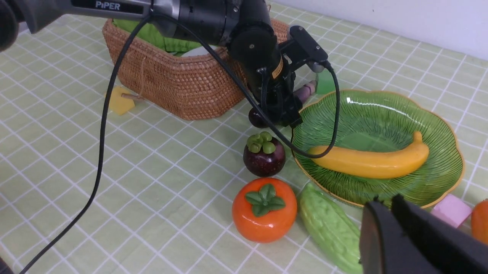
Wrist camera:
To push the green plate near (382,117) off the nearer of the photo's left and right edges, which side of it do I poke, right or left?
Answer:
left
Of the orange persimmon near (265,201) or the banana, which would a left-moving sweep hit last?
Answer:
the orange persimmon
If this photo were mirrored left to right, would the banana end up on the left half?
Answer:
yes
